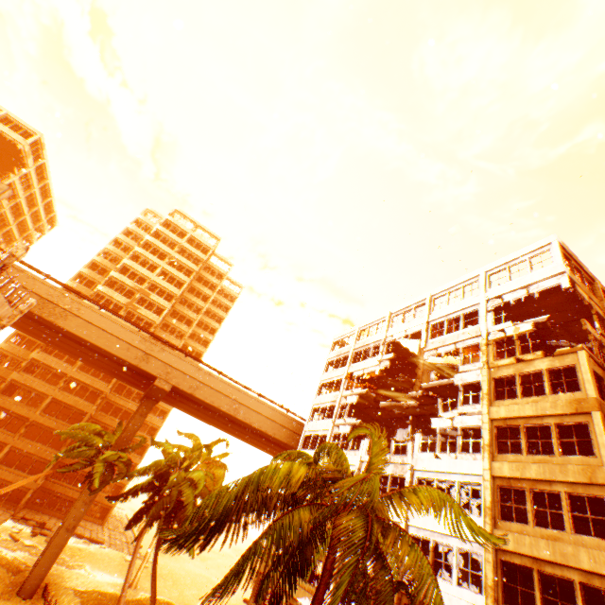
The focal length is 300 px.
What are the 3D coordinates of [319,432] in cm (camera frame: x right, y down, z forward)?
(167, 1313, 3055)

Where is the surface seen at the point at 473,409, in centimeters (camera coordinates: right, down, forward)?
(1043, 656, 1848)

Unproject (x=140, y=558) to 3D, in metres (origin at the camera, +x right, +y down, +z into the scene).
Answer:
(-20.03, 31.59, 37.38)

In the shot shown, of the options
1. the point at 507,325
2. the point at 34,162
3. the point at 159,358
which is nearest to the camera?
the point at 507,325

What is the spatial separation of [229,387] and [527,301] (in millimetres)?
28208

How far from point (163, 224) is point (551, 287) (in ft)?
185

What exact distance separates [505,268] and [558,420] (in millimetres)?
11957

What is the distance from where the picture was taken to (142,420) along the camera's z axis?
31.2 metres

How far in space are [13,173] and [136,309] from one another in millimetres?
33403

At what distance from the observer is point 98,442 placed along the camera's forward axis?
22.0m

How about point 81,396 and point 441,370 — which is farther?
point 81,396

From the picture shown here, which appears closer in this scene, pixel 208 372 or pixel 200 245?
pixel 208 372

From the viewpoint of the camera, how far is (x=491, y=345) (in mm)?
20031

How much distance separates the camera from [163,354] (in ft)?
101

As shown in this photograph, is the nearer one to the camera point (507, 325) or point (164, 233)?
point (507, 325)

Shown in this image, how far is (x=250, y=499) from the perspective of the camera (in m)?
7.31

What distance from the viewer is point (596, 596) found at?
1717 centimetres

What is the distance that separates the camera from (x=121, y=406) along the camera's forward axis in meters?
46.2

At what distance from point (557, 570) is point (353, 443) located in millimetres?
20543

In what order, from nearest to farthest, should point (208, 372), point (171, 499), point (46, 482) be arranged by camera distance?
point (171, 499)
point (208, 372)
point (46, 482)

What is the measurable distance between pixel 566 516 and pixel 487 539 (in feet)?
26.7

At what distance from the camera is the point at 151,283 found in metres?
50.3

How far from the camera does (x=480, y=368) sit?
19.7m
